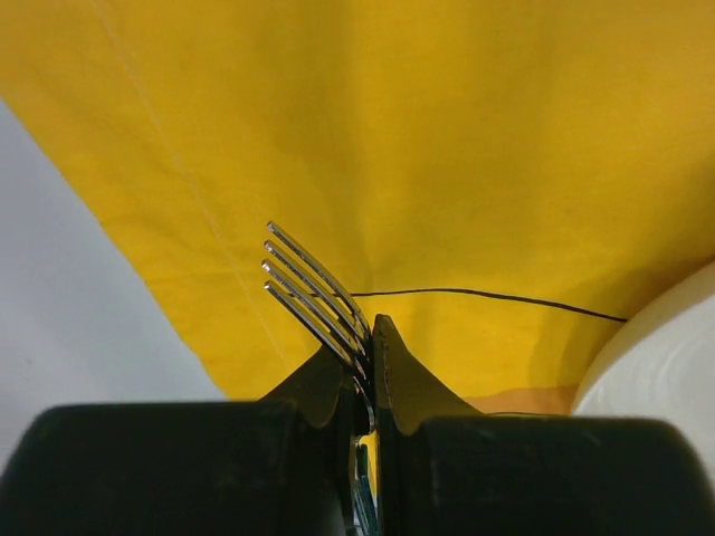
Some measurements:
Q1. the depth at pixel 580,19 in millimeters? A rough figure will do. Return JSON.
A1. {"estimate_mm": 100}

Q2. checking depth order, pixel 627,162 or pixel 478,306 nearer the camera? Return JSON.
A2. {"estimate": "pixel 627,162"}

Q3. I'm trying to figure out if pixel 186,321 or pixel 184,150 is closer to the camera. Which? Return JSON.
A3. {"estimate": "pixel 184,150"}

Q4. What distance separates pixel 580,19 from pixel 627,162 in millimeters? A rough figure will do. Return JSON.
A4. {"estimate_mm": 42}

